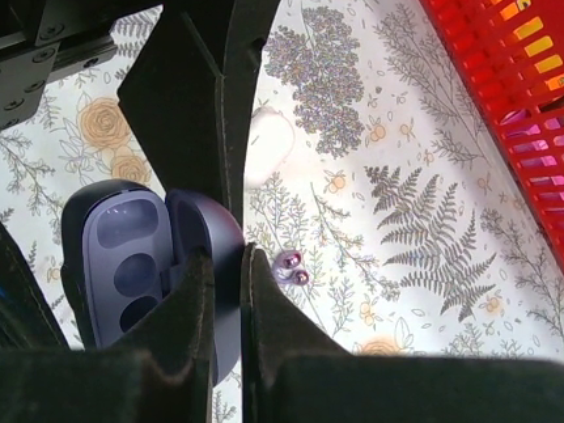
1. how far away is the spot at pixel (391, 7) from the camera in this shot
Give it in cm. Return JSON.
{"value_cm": 47}
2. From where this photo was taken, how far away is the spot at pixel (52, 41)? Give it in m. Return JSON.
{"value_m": 0.12}
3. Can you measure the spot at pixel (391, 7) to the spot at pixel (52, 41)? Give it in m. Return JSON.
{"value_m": 0.40}
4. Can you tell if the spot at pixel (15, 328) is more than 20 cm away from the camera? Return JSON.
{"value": false}
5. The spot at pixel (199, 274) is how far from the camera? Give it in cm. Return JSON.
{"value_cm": 12}
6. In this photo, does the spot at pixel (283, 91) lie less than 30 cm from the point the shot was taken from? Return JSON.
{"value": false}
